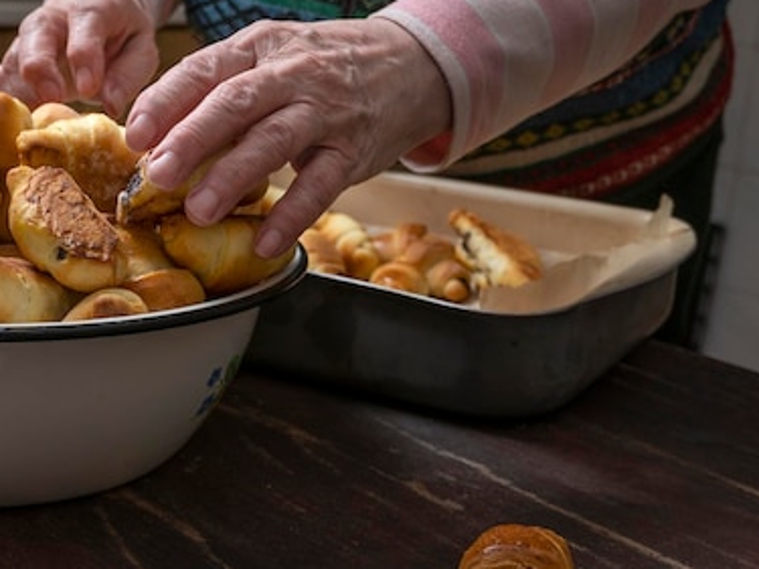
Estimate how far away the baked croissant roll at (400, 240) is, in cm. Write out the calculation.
Opposite edges: (372, 236), (428, 236)
Real size ~ 4.3 cm
Size in the image = 428 - 372 = 56 px
Focal length ~ 1280 px
Depth = focal length * real size / size in the image = 1280 * 4.3 / 56 = 98.3 cm
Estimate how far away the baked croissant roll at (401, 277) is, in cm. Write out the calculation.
Opposite edges: (370, 275), (427, 286)
Real size ~ 4.2 cm
Size in the image = sqrt((427 - 370)**2 + (286 - 275)**2) = 58 px
Depth = focal length * real size / size in the image = 1280 * 4.2 / 58 = 92.7 cm
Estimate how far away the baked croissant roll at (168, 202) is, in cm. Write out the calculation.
Opposite edges: (117, 196), (270, 183)
Real size ~ 8.3 cm
Size in the image = sqrt((270 - 117)**2 + (196 - 183)**2) = 154 px
Depth = focal length * real size / size in the image = 1280 * 8.3 / 154 = 69.0 cm
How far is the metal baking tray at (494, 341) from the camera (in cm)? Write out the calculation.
Opposite edges: (247, 358), (694, 234)
Real size ~ 31.0 cm
Size in the image = sqrt((694 - 247)**2 + (358 - 234)**2) = 464 px
Depth = focal length * real size / size in the image = 1280 * 31.0 / 464 = 85.5 cm
